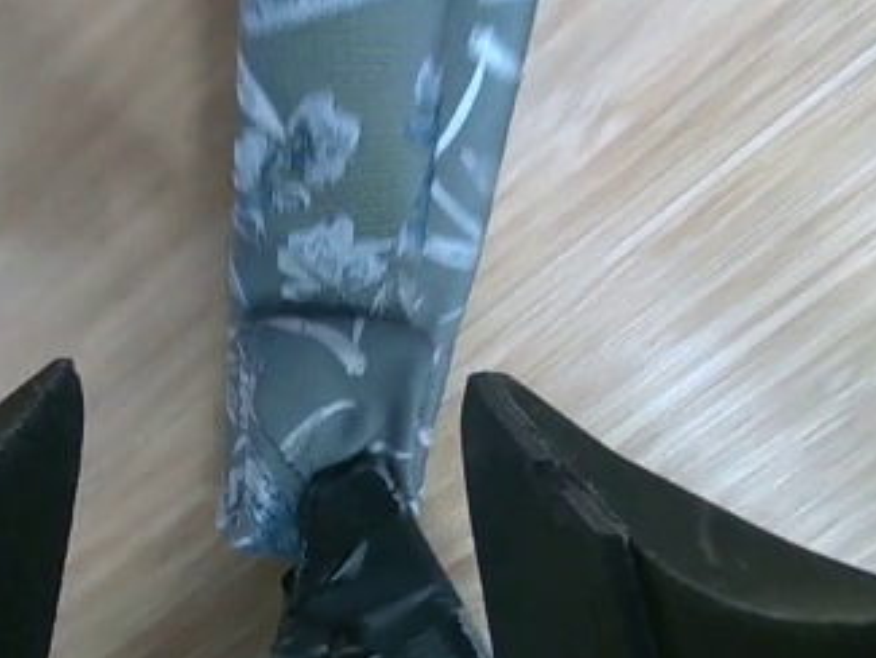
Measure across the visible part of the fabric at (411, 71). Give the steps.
Actual span ≈ 4.4 cm
Edges: (239, 65), (520, 75)
Span in the image = √((520 - 239)² + (75 - 65)²) = 281 px
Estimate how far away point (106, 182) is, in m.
0.168
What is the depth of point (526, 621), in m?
0.112
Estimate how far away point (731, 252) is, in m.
0.192
